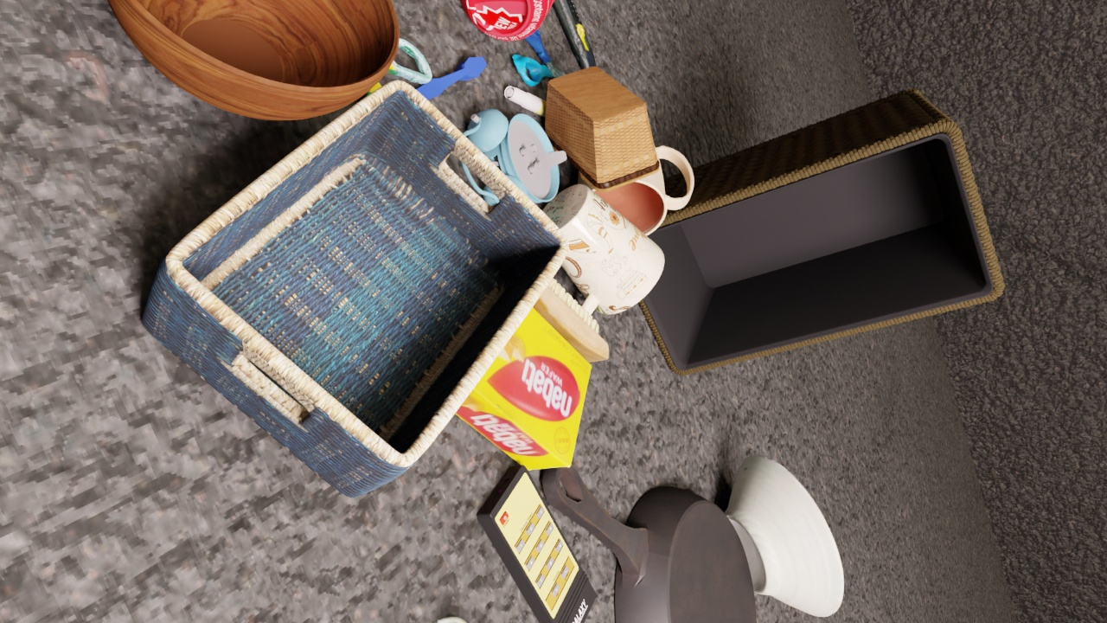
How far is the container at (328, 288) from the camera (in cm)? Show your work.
Edges: (471, 143), (242, 412)
Actual size ≈ 19.1 cm
Size in pixels = √((471 - 242)² + (412 - 143)²) = 353 px
Focal length ≈ 790 px
Depth = focal length · actual size / size in pixels = 790 · 19.1 / 353 = 42.7 cm
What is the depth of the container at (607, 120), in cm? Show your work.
Edges: (582, 69), (615, 184)
Actual size ≈ 10.4 cm
Size in pixels = √((615 - 582)² + (184 - 69)²) = 120 px
Depth = focal length · actual size / size in pixels = 790 · 10.4 / 120 = 68.5 cm
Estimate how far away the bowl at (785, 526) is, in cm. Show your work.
Edges: (753, 456), (814, 616)
Actual size ≈ 18.1 cm
Size in pixels = √((814 - 753)² + (616 - 456)²) = 171 px
Depth = focal length · actual size / size in pixels = 790 · 18.1 / 171 = 83.6 cm
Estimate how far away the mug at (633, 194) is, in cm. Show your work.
Edges: (581, 172), (655, 231)
Actual size ≈ 9.0 cm
Size in pixels = √((655 - 581)² + (231 - 172)²) = 95 px
Depth = focal length · actual size / size in pixels = 790 · 9.0 / 95 = 74.8 cm
